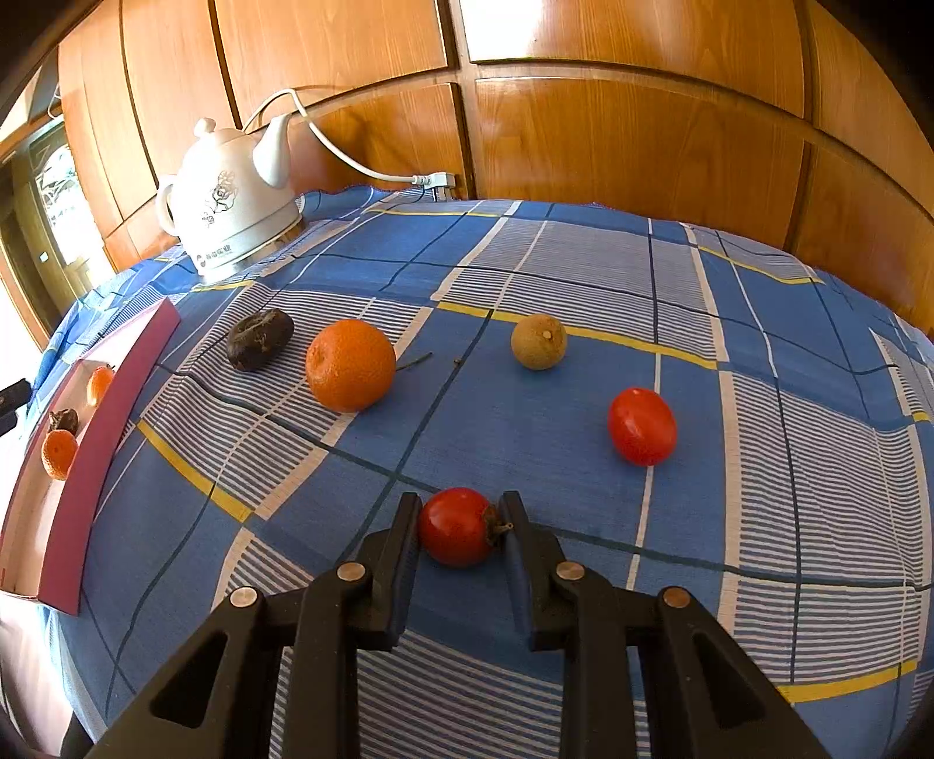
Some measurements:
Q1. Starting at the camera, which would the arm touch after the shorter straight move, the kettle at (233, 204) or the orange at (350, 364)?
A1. The orange

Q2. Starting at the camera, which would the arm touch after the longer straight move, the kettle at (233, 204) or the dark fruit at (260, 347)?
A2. The kettle

